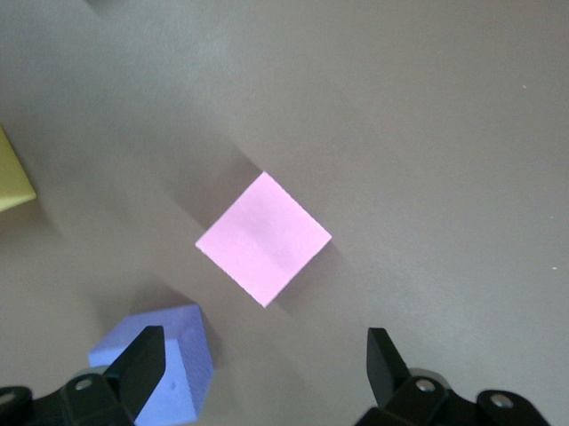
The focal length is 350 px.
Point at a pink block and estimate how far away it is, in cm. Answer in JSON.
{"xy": [263, 240], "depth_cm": 21.5}
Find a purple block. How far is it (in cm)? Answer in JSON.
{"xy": [176, 399], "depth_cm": 22.4}
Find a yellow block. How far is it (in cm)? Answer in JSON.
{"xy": [16, 191], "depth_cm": 24.7}
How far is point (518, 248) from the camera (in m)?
0.281
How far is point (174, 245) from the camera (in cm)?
27.2
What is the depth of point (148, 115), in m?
0.260
